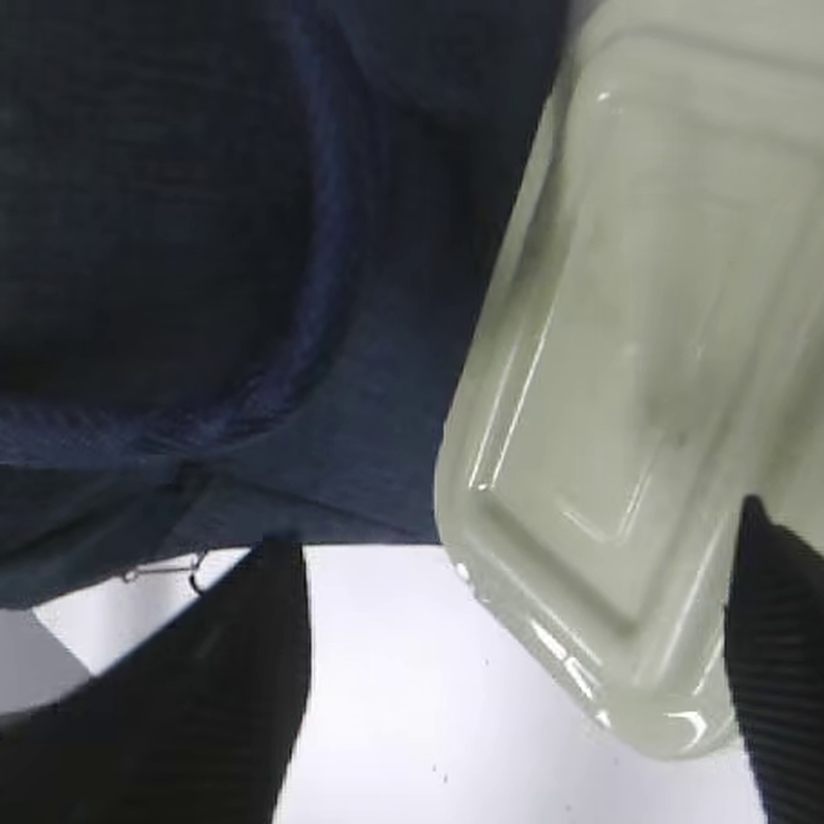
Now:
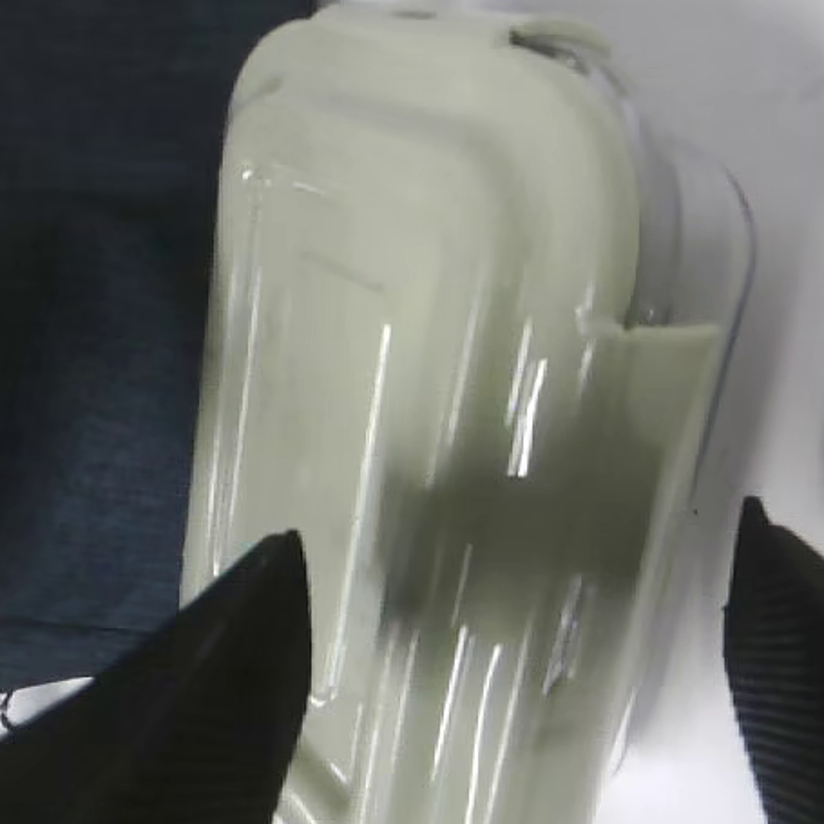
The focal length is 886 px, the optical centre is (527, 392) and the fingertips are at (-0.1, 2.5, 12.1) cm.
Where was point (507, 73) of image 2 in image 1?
out of view
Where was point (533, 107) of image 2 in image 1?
out of view
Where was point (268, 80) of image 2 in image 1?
[647, 23]
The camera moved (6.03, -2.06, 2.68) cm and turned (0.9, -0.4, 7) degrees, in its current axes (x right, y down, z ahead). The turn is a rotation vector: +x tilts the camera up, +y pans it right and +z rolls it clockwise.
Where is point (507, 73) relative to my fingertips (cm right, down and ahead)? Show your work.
Same point in image 1: out of view, so can't triangulate
Depth ≈ 11.3 cm
Right of the camera = (x - centre x) * depth / focal length = (507 - 527) * 11.3 / 886 = -0.3 cm
Down from the camera = (y - centre y) * depth / focal length = (73 - 392) * 11.3 / 886 = -4.1 cm
From the fingertips = (right, down, depth) - fingertips = (-0.3, -4.1, 11.3) - (-0.1, 2.5, 12.1) = (-0.2, -6.6, -0.8) cm
Is that point where the fingertips would close? no
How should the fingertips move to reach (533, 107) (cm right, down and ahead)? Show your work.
Same point in image 1: out of view, so can't triangulate
Depth ≈ 11.1 cm
Right of the camera = (x - centre x) * depth / focal length = (533 - 527) * 11.1 / 886 = 0.1 cm
Down from the camera = (y - centre y) * depth / focal length = (107 - 392) * 11.1 / 886 = -3.6 cm
From the fingertips = (right, down, depth) - fingertips = (0.1, -3.6, 11.1) - (-0.1, 2.5, 12.1) = (0.2, -6.1, -1.0) cm
Is that point where the fingertips would close? no
